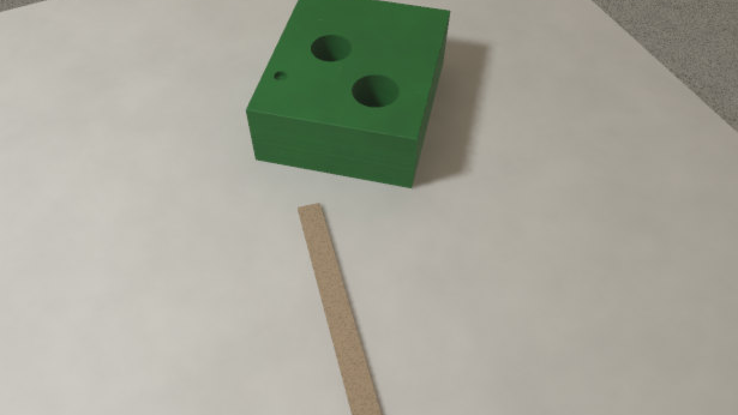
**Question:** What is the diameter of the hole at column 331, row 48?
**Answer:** roughly 30 millimeters

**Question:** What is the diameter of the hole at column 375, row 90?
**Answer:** roughly 33 millimeters

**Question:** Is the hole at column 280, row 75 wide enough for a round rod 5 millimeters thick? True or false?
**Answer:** true

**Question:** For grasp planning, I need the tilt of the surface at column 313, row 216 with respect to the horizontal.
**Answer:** roughly 0 deg

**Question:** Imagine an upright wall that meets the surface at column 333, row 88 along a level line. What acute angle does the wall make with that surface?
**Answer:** roughly 90 deg

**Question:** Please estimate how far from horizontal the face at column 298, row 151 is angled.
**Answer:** roughly 90 deg

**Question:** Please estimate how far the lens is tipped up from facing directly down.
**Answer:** roughly 38 deg

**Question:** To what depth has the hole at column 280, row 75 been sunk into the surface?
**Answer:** roughly 4 millimeters

